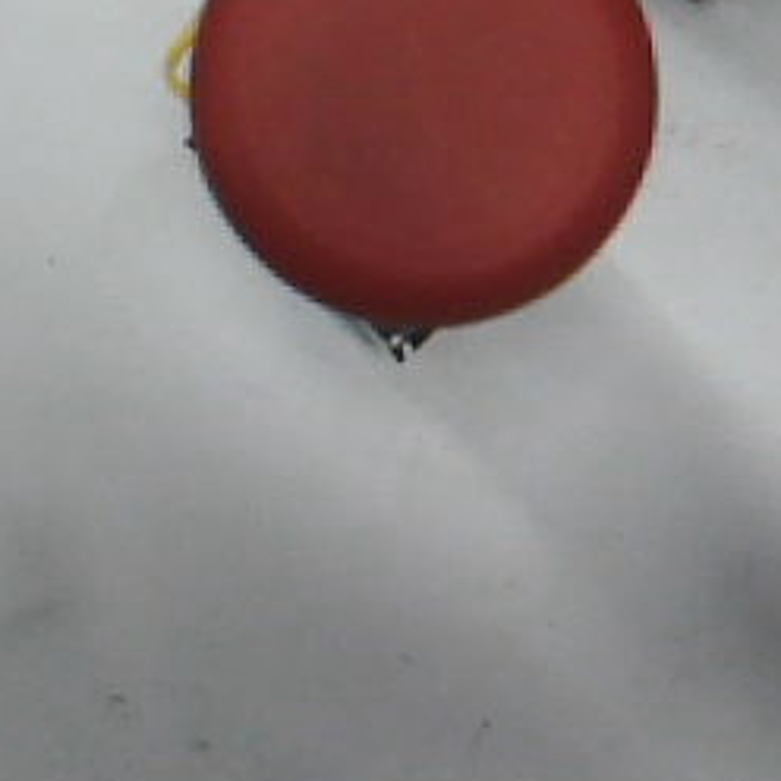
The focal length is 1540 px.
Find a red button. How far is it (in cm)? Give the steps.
Position in the image: (420, 51)
Edges: (193, 94), (653, 94)
Apparent span = 653 - 193 = 460 px
Real span: about 3.7 cm
Depth = focal length * real span / apparent span = 1540 * 3.7 / 460 = 12.4 cm
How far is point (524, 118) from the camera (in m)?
0.12
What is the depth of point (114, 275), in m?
0.20
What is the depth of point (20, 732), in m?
0.19
